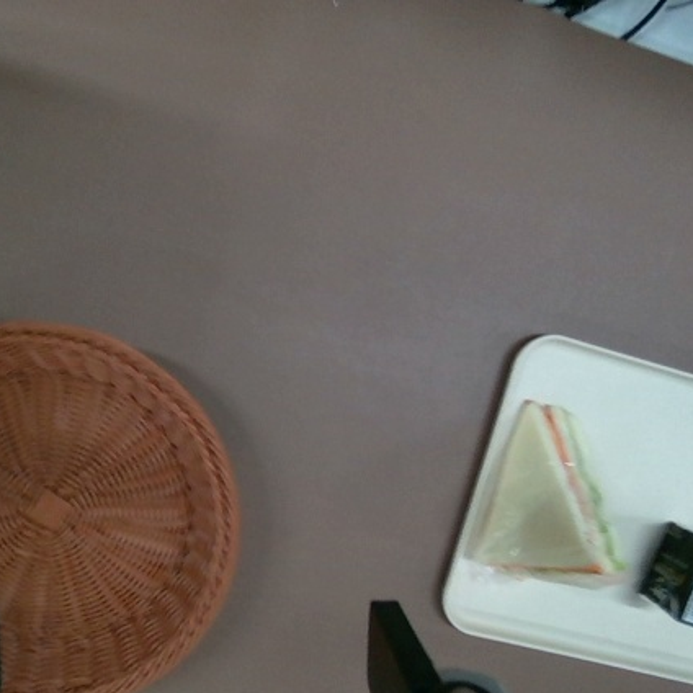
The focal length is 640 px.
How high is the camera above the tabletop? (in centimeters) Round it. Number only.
51

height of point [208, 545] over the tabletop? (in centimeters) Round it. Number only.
4

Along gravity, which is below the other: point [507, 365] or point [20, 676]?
point [507, 365]

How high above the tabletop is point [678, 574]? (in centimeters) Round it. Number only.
4

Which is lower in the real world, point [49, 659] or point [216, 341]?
point [216, 341]

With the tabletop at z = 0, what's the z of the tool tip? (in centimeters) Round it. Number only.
36

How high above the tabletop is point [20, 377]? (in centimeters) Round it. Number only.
2

